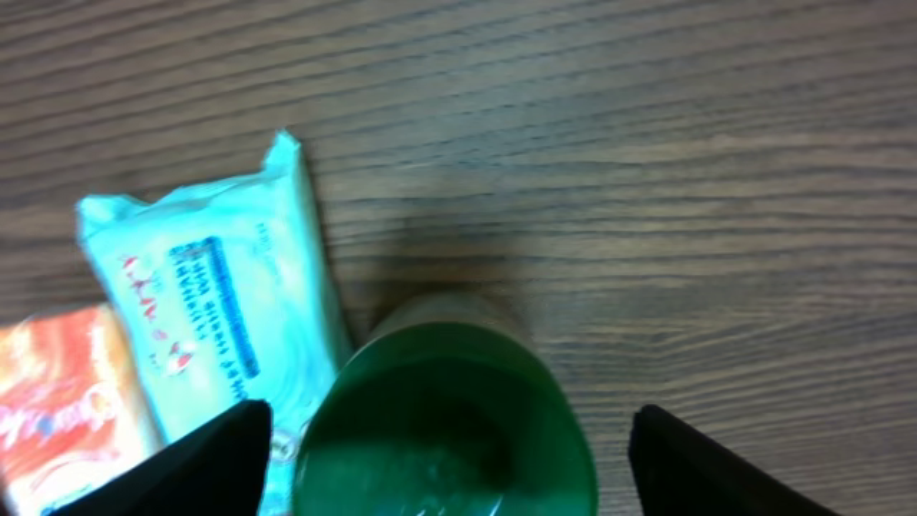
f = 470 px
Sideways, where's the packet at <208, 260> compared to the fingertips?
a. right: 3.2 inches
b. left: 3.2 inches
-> b
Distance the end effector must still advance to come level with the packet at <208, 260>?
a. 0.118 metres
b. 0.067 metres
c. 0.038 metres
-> b
